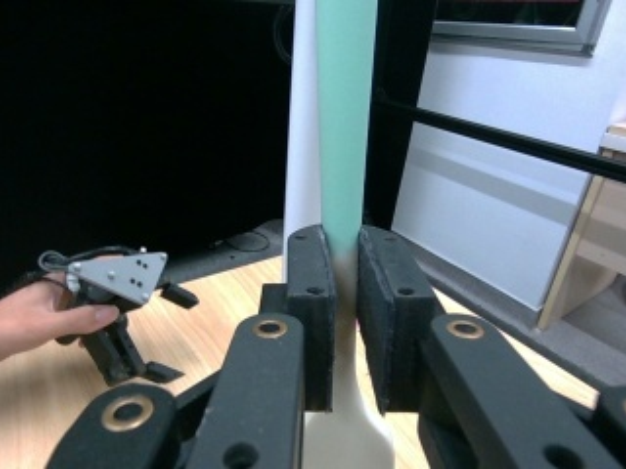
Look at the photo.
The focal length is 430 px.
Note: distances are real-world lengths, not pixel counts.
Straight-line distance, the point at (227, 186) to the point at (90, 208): 0.53 m.
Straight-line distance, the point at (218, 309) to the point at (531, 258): 1.28 m.
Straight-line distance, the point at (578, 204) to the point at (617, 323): 0.59 m.
